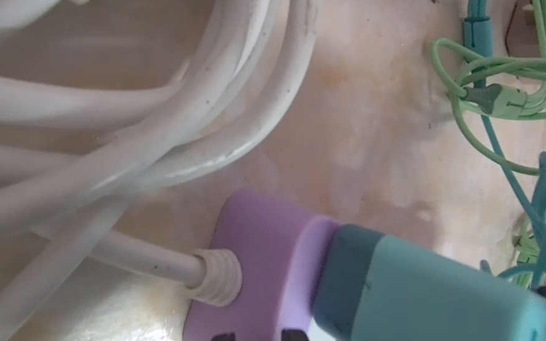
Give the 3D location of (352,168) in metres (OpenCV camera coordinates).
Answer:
(0.032, -0.002, 0.172)

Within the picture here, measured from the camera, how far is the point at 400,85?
189mm

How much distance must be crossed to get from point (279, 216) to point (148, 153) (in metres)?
0.05

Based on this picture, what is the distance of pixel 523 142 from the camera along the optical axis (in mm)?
326

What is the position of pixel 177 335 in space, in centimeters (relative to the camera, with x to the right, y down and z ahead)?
(-2.7, 4.3, 12.3)

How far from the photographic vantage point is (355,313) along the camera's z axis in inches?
4.02

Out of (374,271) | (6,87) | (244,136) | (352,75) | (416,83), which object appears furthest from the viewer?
(416,83)

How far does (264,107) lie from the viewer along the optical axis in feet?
0.27

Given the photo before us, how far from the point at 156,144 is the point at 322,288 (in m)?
0.06

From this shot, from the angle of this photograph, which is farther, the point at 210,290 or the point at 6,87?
the point at 210,290

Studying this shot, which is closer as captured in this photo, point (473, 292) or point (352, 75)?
point (473, 292)

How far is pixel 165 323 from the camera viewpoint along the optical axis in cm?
12.0

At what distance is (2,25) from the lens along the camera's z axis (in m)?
0.07

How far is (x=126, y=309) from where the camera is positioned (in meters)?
0.11

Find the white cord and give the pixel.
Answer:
(41, 103)

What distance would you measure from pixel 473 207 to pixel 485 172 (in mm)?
24

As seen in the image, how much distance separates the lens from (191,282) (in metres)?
0.11

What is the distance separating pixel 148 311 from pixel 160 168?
5.4 centimetres
